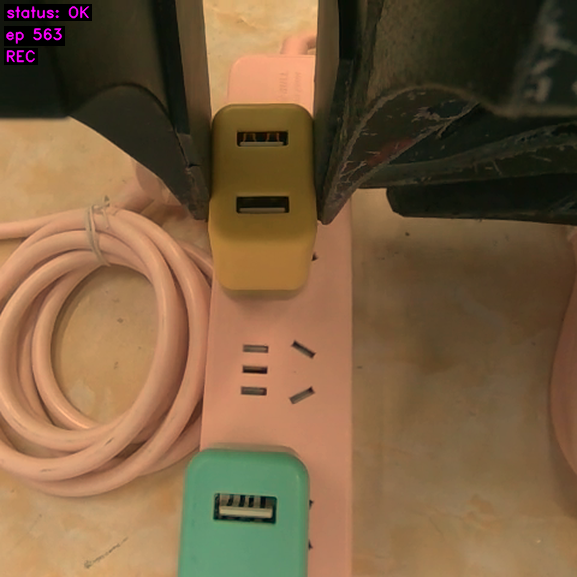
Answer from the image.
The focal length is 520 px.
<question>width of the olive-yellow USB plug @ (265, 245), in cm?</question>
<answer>2.5 centimetres</answer>
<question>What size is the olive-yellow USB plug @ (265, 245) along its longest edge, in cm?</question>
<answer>4.7 centimetres</answer>
